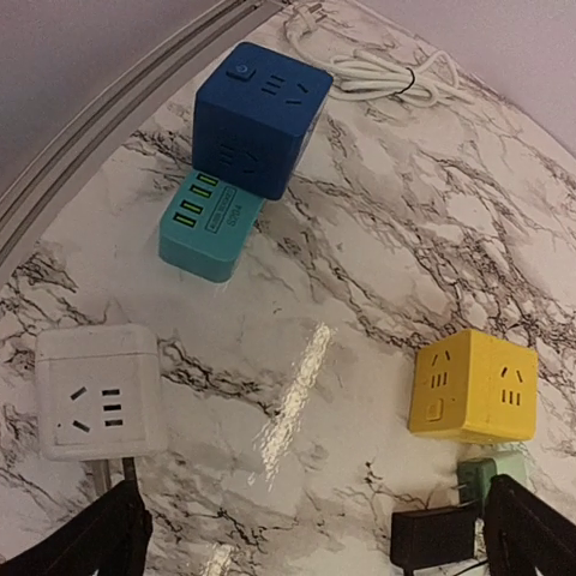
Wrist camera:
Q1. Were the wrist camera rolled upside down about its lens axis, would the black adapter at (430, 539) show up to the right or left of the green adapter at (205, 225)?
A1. left

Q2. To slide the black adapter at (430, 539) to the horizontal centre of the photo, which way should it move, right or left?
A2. left

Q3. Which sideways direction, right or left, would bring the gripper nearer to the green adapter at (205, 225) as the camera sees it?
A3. left

